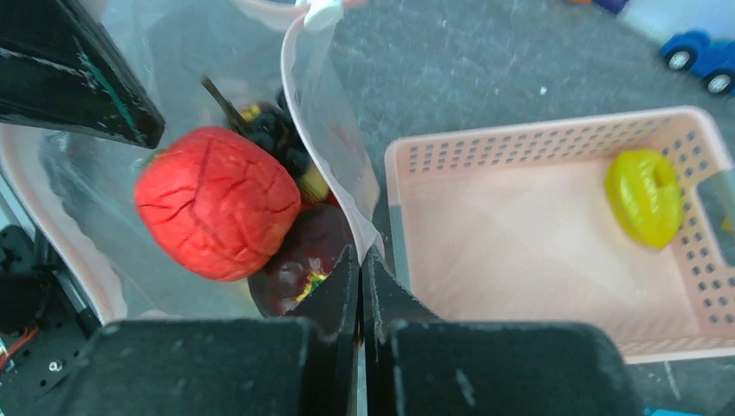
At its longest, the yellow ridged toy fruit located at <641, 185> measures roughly 10 centimetres.
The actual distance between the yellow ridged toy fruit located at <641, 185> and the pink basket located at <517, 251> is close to 13 centimetres.
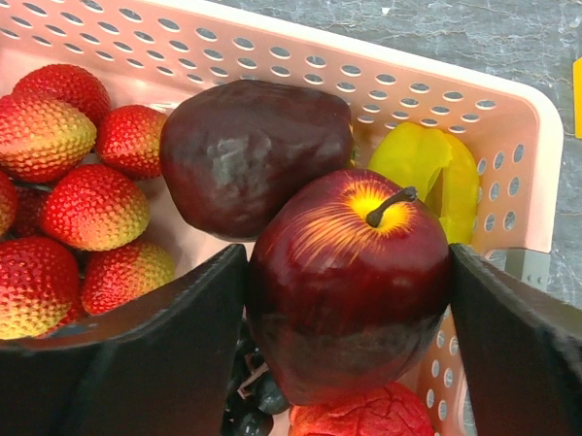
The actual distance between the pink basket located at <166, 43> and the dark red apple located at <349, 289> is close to 14 centimetres.
